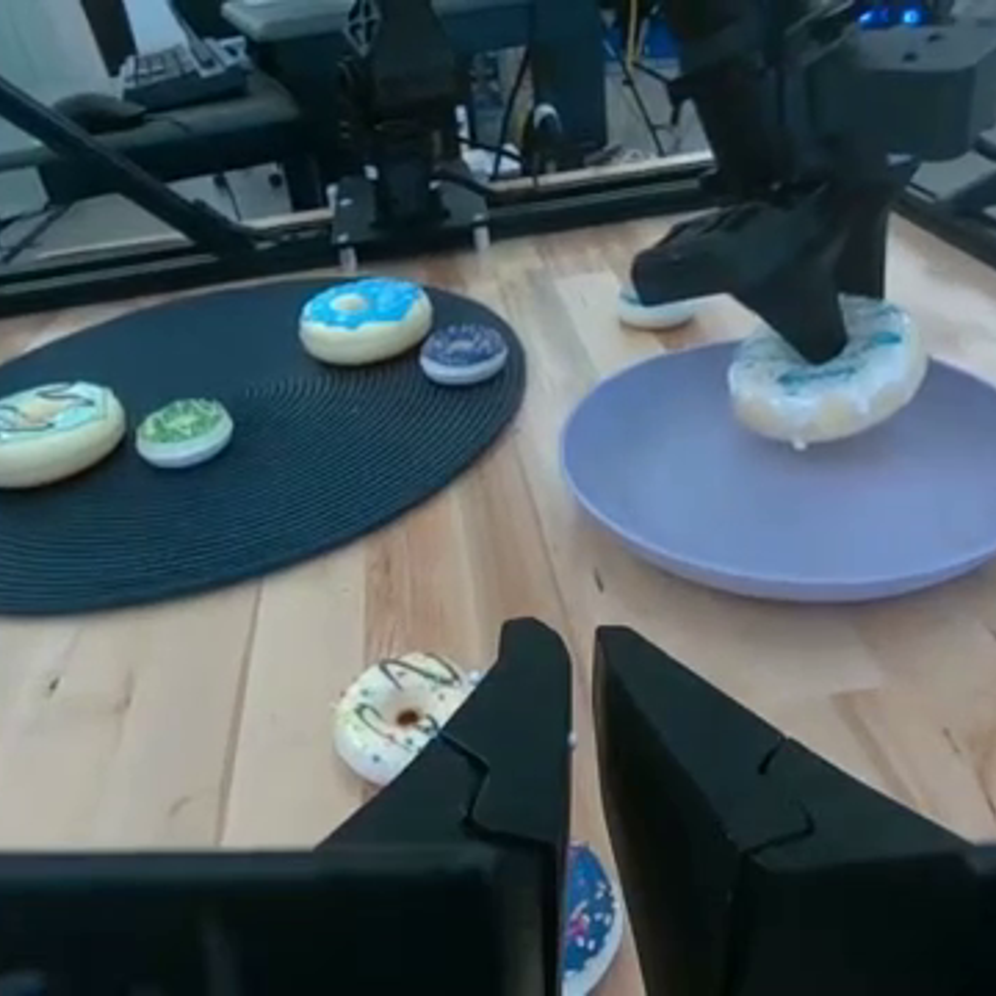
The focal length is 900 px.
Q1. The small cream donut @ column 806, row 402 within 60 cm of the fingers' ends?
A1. yes

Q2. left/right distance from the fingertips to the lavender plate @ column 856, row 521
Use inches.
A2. My estimate is 5.3 in to the right.

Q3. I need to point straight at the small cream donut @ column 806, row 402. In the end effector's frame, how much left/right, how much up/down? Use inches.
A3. Go 4.7 in to the right and 1.4 in down.

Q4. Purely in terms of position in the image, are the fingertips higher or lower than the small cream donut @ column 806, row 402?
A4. The fingertips are lower in the image.

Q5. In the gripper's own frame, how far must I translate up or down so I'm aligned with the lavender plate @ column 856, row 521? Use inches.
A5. In the gripper frame, the vertical correction needed to align with the lavender plate @ column 856, row 521 is 3.0 in down.

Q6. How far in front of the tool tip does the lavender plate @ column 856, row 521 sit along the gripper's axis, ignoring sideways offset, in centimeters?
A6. The lavender plate @ column 856, row 521: 23.8 cm.

